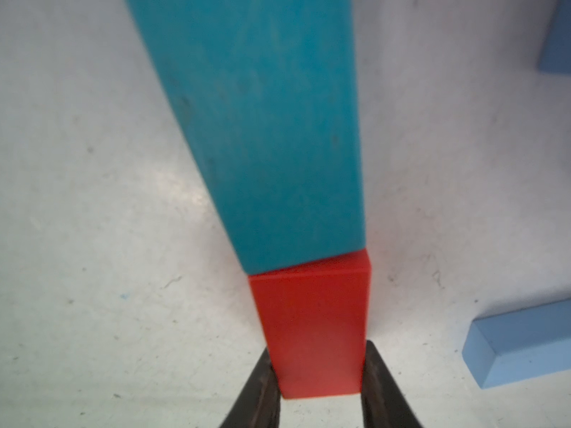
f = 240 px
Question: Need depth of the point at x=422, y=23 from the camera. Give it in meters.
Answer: 0.043

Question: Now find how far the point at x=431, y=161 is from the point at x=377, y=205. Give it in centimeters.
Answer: 1.7

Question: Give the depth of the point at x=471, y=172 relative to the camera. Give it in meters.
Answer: 0.058

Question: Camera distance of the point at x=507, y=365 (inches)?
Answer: 3.4

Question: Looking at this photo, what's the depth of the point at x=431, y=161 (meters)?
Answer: 0.057

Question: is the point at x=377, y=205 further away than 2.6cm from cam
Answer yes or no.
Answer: yes

